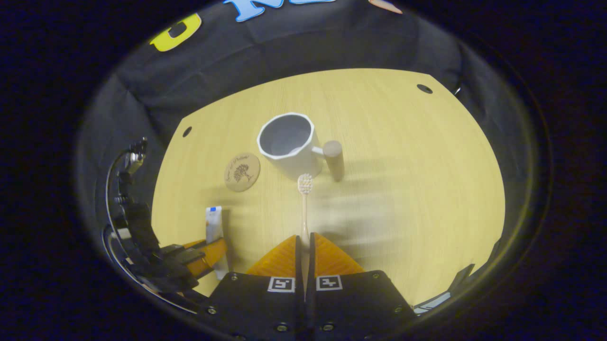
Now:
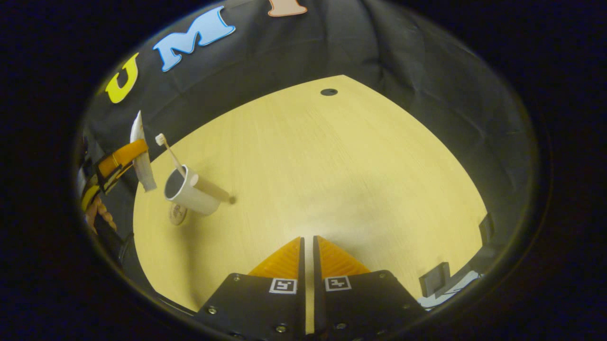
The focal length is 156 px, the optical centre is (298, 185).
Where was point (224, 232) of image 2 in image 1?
[325, 209]
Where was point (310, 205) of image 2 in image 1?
[422, 197]
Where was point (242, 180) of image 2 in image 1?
[352, 152]
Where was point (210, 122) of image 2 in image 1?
[290, 79]
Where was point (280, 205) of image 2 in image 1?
[395, 190]
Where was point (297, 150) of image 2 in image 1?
[409, 138]
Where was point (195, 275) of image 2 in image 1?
[261, 256]
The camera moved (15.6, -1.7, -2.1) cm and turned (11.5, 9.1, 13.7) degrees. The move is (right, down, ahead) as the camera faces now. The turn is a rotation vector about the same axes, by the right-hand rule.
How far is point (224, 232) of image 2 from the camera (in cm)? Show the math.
Match in image 1: (325, 209)
Lens distortion: too large to triangulate
Depth by eye ≈ 25.5 cm
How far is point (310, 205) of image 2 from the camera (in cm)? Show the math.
Match in image 1: (422, 197)
Lens distortion: too large to triangulate
Depth by eye ≈ 24.6 cm
